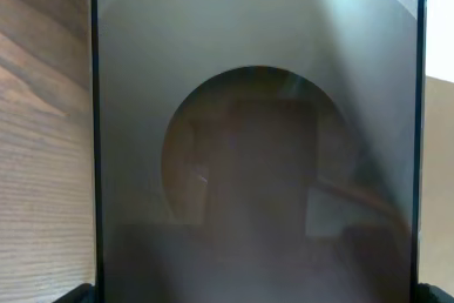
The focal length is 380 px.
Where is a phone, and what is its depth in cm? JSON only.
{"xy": [259, 54], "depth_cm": 8.5}
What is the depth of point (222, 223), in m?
0.091
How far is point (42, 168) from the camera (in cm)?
25.5
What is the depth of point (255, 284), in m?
0.093
